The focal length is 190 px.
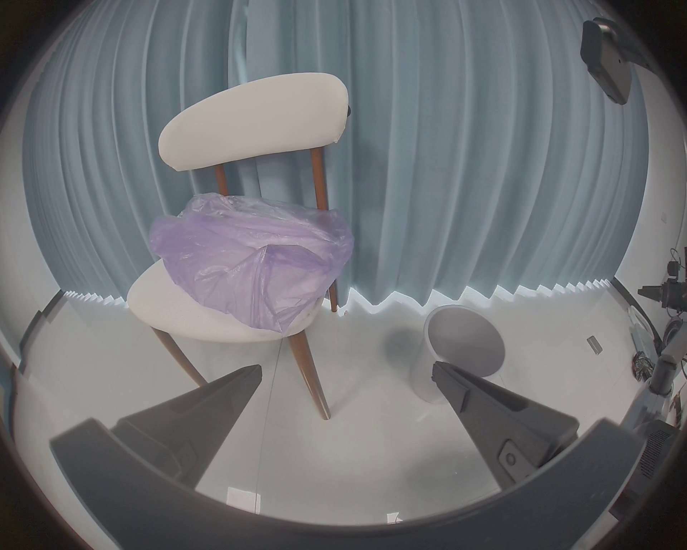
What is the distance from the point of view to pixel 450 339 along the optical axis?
0.503 metres

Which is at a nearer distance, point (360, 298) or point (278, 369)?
point (278, 369)

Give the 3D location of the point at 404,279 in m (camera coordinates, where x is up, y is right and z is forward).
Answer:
(-0.015, 0.253, 0.745)

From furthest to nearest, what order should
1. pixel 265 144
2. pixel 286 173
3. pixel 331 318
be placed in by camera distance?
pixel 331 318 → pixel 286 173 → pixel 265 144

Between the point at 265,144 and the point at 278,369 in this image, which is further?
the point at 278,369

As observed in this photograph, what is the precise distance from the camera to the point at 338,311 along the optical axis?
0.803 m

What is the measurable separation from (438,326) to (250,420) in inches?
24.40

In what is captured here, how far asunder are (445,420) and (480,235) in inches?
24.60

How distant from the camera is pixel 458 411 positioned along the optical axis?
0.205 ft

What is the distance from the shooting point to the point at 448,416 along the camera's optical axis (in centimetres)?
42.6

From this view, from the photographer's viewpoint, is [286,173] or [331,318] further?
[331,318]

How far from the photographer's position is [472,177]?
1.650 ft

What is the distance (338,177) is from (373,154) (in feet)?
0.396

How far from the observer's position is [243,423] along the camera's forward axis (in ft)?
1.367

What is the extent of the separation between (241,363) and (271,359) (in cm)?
11.5

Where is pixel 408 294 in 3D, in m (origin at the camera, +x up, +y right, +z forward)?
(-0.080, 0.276, 0.764)

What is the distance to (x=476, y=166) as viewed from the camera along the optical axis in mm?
475

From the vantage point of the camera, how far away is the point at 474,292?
0.802 m

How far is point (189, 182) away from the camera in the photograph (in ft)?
1.401

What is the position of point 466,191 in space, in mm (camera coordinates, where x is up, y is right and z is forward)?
(292, 429, 539)

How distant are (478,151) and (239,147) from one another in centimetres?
71.0

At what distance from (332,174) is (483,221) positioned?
0.530 m

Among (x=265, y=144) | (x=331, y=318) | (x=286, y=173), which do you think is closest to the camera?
(x=265, y=144)
